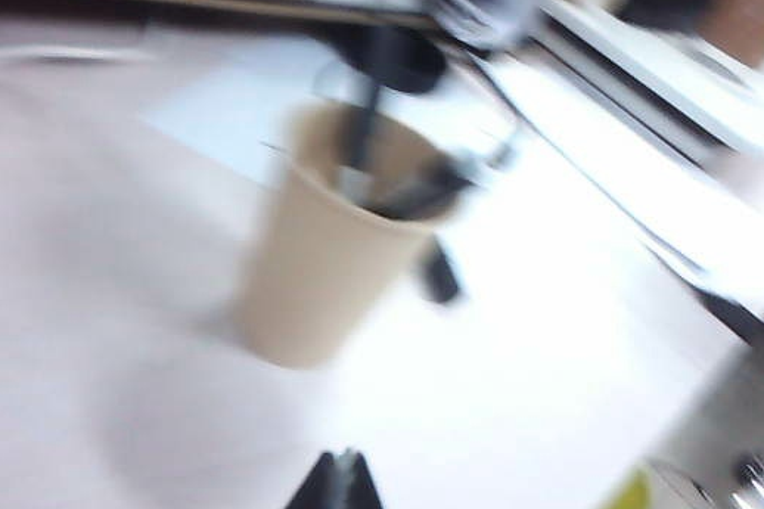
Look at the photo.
Is the gripper more to the left than the marker near 440,276 is?
[1] No
[2] Yes
2
Is the gripper more to the left than the cup near 323,250 is?
[1] Yes
[2] No
2
how far in front of the tool tip is the cup near 323,250, along the approach
[1] 2.5 inches
[2] 5.1 inches
2
Approach-axis distance from fingertips to the marker near 440,276, please.
[1] 8.9 inches
[2] 14.6 inches
1
